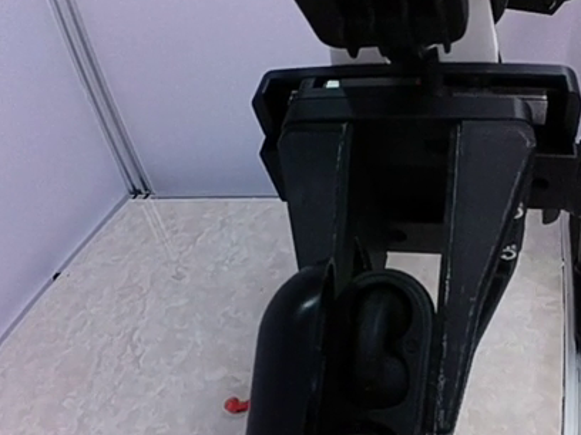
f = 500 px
**Question:** Estimate depth: point <69, 269>. Round it.
**Answer:** Approximately 0.75 m

**Question:** What is the range offset of point <304, 60> behind point <204, 320>? Round it.
**Answer:** Approximately 0.11 m

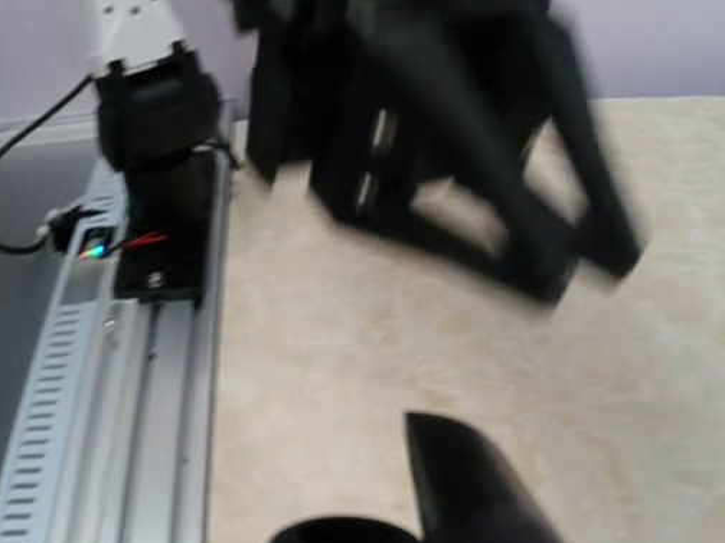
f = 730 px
**Question:** Estimate depth: point <224, 173>. Round it.
**Answer:** Approximately 0.66 m

**Question:** What is the range offset of point <397, 516> behind point <441, 42>? Round it.
**Answer:** Approximately 0.20 m

